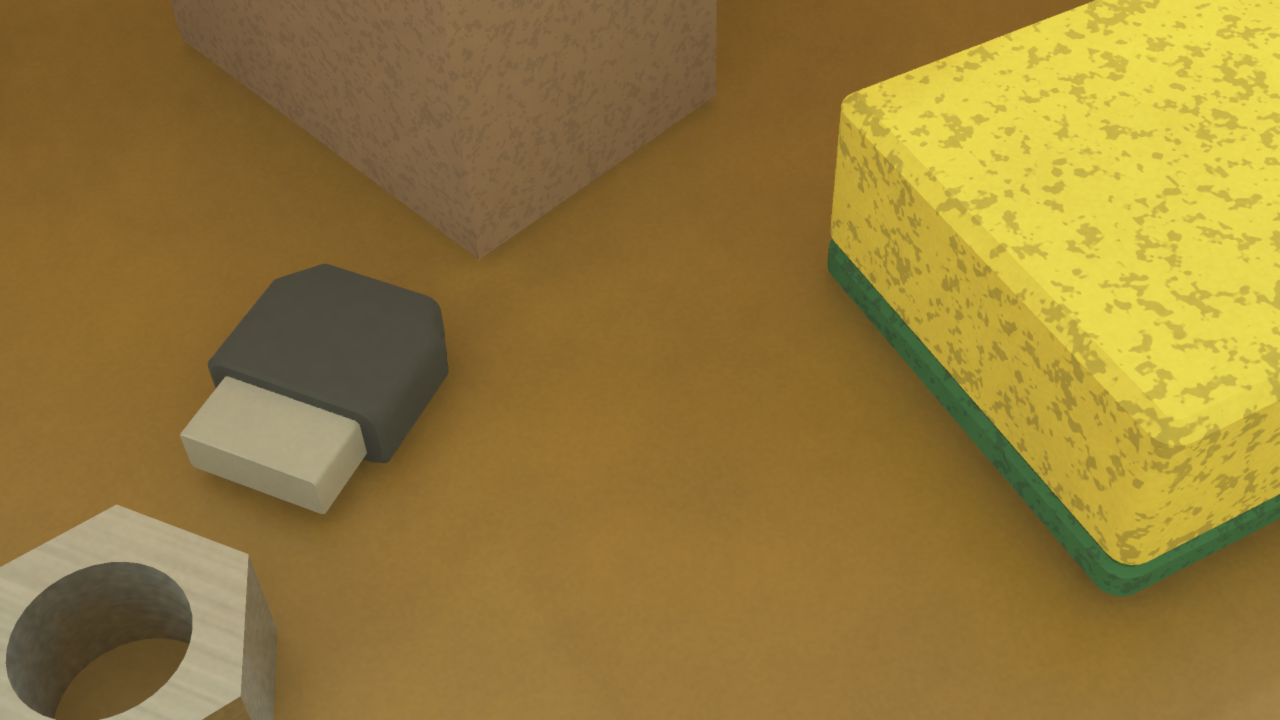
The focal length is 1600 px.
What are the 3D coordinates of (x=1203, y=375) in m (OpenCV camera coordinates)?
(0.063, 0.002, 0.177)

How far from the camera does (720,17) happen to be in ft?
0.904

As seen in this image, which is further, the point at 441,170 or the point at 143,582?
the point at 441,170

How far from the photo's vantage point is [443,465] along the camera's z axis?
0.214 meters

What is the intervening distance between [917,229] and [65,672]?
0.389 feet

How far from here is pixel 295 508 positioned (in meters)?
0.210

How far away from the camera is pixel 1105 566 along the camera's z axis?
0.637 feet

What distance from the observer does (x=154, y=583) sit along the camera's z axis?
18.7 centimetres

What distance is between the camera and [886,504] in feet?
0.681

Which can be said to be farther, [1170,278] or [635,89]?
[635,89]

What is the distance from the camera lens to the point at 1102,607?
0.645ft

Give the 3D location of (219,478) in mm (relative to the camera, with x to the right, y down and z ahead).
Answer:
(-56, 16, 213)

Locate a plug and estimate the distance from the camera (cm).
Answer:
(318, 384), 20.9 cm

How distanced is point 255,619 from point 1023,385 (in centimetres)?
9.6

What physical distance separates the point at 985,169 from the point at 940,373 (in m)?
0.030

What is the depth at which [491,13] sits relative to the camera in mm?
210

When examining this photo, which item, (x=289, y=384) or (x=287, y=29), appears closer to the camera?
(x=289, y=384)

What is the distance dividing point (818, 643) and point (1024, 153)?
6.7 centimetres
